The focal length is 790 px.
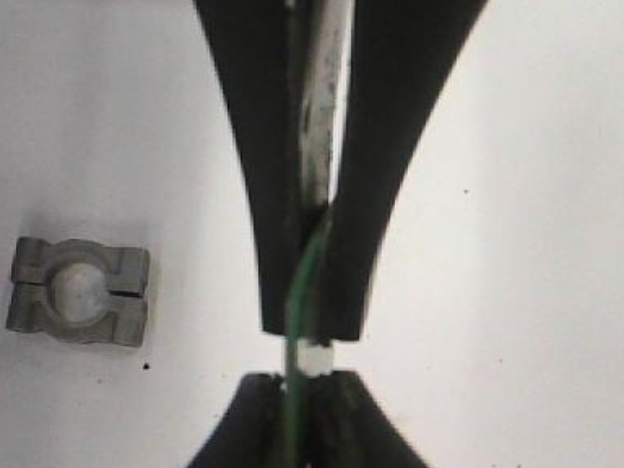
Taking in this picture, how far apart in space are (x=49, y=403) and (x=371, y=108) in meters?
0.254

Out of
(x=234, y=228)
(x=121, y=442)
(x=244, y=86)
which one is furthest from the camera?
(x=234, y=228)

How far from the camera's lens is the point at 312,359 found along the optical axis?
0.390ft

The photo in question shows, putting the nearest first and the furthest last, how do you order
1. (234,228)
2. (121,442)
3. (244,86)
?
(244,86)
(121,442)
(234,228)

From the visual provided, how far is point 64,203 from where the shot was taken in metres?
0.333

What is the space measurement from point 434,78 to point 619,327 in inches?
10.37

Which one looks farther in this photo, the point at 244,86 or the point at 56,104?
the point at 56,104

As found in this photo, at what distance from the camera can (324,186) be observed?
11.4 centimetres

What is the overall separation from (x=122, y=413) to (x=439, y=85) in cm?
24.7

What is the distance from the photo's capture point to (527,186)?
1.132ft

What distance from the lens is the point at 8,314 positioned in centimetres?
31.0

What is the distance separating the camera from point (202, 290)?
0.327 metres

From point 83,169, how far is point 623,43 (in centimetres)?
24.5

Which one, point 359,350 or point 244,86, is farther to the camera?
point 359,350

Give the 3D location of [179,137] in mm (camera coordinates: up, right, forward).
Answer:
(42, -57, 344)

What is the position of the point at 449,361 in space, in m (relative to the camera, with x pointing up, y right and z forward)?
(-0.052, 0.056, 0.324)

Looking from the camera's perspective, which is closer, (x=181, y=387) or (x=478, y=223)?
(x=181, y=387)

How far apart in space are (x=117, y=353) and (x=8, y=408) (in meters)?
0.046

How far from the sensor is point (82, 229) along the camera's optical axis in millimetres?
331

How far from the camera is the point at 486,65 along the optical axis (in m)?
0.359

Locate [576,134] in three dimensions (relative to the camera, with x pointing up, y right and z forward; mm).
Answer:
(44, 115, 352)

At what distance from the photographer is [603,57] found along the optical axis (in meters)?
0.362

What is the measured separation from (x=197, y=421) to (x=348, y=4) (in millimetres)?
235
